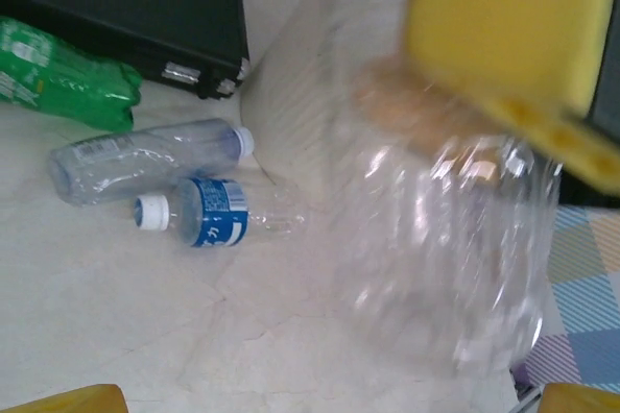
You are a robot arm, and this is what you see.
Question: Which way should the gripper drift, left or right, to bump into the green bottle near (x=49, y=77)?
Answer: left

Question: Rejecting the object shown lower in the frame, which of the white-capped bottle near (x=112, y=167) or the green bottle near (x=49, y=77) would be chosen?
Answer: the green bottle

